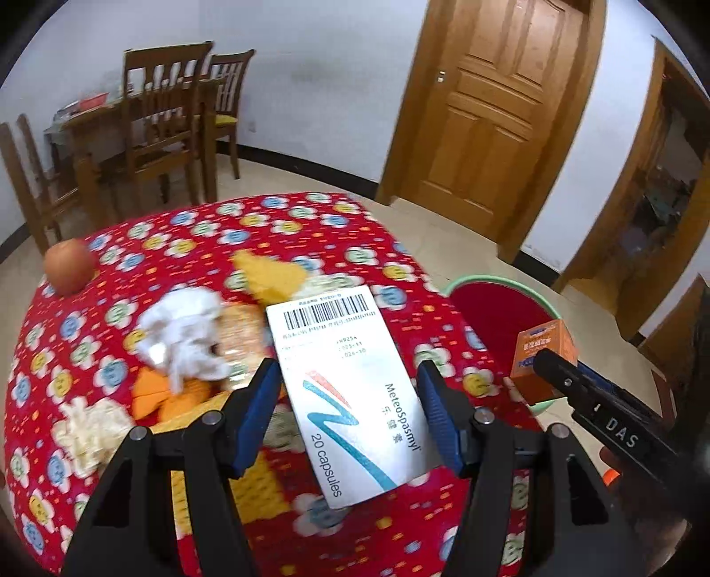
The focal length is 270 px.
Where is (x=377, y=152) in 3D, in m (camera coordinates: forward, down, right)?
(1.533, -0.873, 0.157)

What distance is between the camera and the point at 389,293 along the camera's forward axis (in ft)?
0.976

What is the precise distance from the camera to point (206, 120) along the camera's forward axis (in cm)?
102.7

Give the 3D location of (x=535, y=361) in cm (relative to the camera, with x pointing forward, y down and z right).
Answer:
(15.3, 4.7, 12.7)

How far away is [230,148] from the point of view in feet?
4.829

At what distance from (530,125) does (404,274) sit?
1.621 meters

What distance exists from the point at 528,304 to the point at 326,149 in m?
1.665

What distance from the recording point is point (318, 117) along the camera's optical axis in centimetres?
151.8

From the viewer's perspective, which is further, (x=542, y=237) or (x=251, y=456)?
(x=542, y=237)

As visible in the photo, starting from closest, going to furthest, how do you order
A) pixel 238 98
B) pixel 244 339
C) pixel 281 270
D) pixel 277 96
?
pixel 244 339
pixel 281 270
pixel 238 98
pixel 277 96

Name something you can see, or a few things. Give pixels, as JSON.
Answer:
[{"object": "red flowered tablecloth", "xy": [283, 536]}]

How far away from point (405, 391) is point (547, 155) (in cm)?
173.1

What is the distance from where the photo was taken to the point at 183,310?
167 millimetres

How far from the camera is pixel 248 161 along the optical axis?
6.221 ft

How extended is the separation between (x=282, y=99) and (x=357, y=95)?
578 millimetres

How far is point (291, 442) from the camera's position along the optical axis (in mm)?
169

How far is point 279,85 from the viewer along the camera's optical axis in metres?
1.451

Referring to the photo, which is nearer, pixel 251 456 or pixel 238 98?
pixel 251 456
